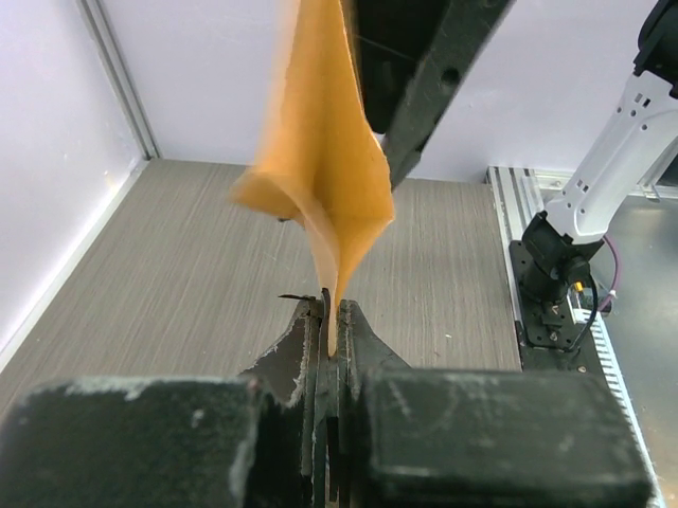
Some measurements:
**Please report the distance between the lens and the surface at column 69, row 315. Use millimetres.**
~619 mm

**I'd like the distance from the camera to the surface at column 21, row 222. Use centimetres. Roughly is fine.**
~61 cm

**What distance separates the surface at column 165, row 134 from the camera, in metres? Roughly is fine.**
~0.87 m

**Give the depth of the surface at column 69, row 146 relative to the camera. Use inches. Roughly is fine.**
~27 in

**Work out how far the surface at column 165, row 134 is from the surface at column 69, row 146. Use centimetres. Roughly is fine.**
~22 cm

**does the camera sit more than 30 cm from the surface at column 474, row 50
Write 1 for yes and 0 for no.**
0

